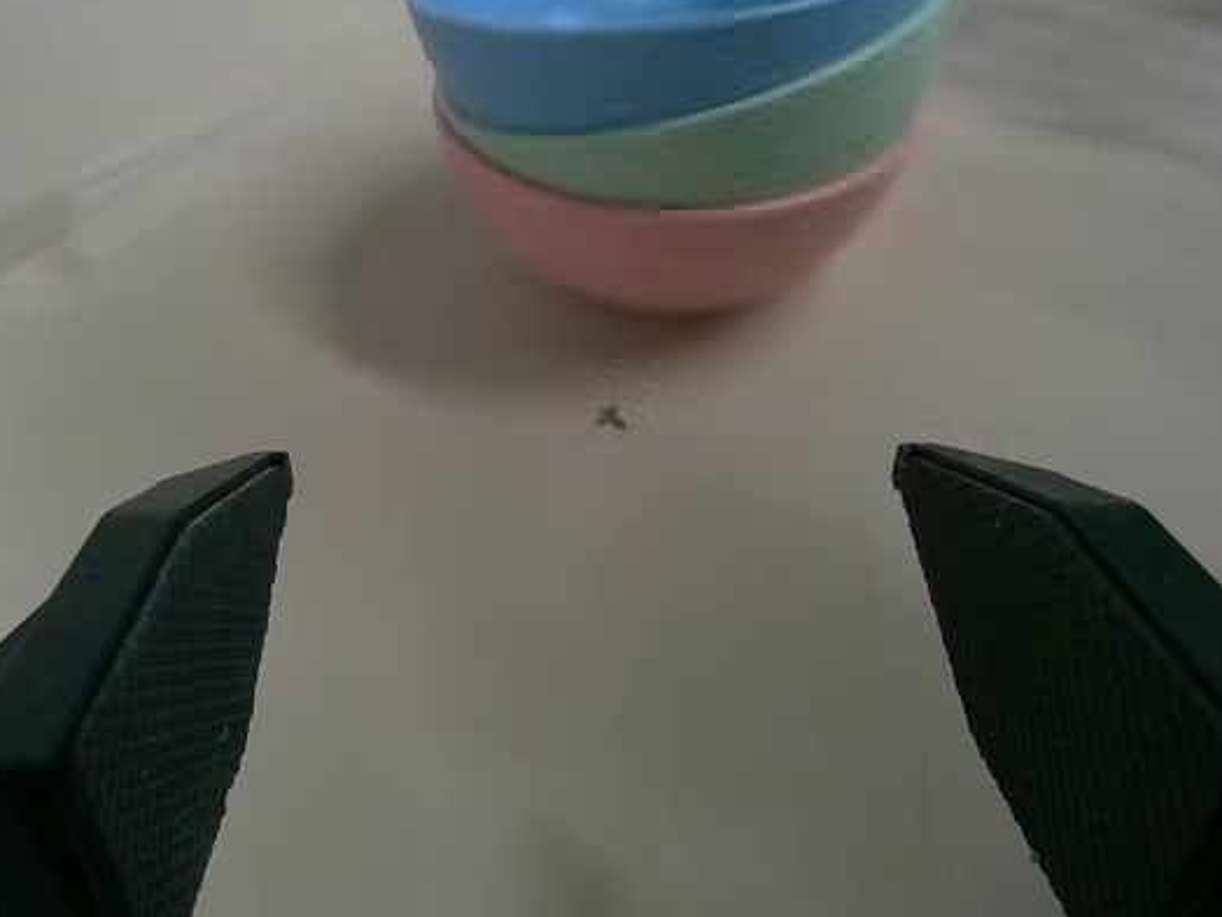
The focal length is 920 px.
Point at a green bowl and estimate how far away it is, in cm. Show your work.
Position in the image: (773, 145)
Opposite edges: (512, 174), (936, 60)
Size in the image = sqrt((936 - 512)**2 + (174 - 60)**2) = 439 px
Real size ~ 10.8 cm
Depth = focal length * real size / size in the image = 920 * 10.8 / 439 = 22.6 cm
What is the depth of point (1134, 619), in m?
0.07
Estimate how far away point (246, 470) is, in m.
0.09
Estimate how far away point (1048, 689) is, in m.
0.07
